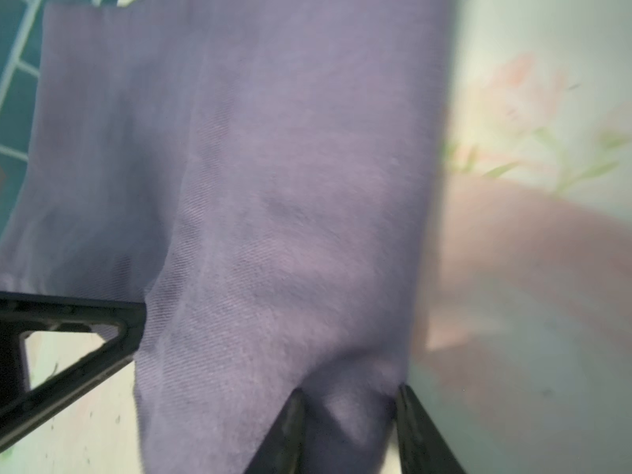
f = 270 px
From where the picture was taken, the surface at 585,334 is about 7 cm away.
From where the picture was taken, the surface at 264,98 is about 13 cm away.
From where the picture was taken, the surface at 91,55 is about 21 cm away.
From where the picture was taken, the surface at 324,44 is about 12 cm away.
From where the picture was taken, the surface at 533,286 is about 8 cm away.
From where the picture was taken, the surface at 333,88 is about 11 cm away.
